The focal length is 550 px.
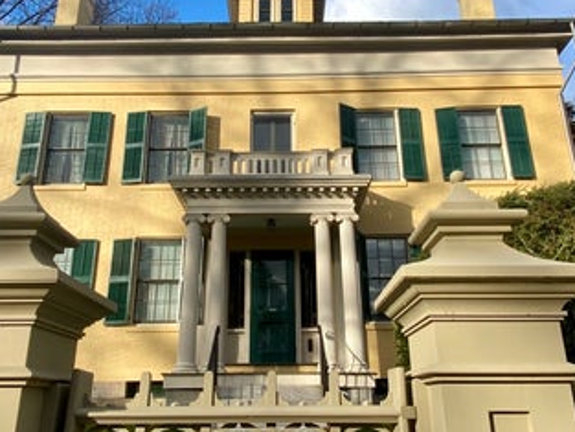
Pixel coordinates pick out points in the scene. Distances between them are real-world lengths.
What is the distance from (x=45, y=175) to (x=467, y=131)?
9028mm

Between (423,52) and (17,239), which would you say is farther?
(423,52)

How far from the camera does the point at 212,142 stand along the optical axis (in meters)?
11.6

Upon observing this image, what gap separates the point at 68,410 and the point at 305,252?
29.9 ft

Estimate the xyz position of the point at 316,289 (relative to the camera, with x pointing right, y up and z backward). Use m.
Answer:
(0.53, -1.32, -9.93)

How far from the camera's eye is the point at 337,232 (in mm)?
10272

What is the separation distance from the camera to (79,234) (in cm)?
1086

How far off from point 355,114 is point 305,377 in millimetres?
5832

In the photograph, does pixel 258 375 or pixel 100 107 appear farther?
pixel 100 107

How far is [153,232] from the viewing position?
35.9 feet

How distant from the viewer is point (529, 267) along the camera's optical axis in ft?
6.34

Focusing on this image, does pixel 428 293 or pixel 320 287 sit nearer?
pixel 428 293

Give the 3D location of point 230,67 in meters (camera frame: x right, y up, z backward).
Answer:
(-1.27, 3.31, -12.15)

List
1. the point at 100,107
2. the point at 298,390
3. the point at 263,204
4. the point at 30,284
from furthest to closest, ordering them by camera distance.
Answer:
the point at 100,107, the point at 263,204, the point at 298,390, the point at 30,284

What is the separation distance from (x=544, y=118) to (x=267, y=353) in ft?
25.3

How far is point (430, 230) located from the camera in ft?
7.04

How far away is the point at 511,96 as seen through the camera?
1199cm

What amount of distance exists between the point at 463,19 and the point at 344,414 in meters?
12.8

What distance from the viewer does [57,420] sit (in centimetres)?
205

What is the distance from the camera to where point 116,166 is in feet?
37.7

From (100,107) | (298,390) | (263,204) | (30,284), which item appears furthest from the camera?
(100,107)

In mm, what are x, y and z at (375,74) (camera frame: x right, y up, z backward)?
(1955, 3144, -12167)

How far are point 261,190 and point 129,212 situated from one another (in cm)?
303
